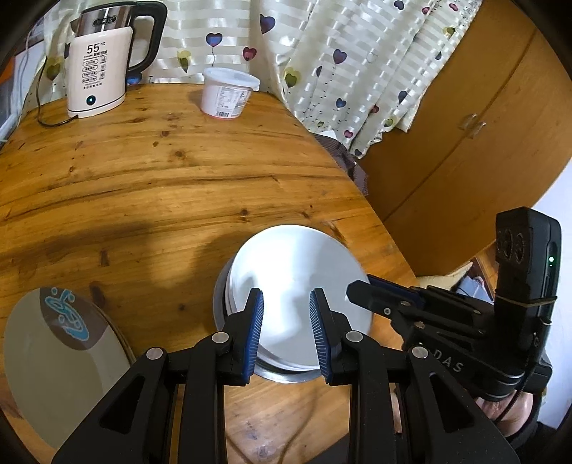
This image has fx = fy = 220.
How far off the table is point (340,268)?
6.8 cm.
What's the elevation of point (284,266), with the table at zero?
6.3 cm.
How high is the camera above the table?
20.1 cm.
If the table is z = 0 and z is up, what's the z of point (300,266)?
6.2 cm.
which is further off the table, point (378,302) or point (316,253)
Point (378,302).
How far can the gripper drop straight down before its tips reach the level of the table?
8.5 cm.
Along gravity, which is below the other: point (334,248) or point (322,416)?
Point (322,416).
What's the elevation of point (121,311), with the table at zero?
0.0 cm.
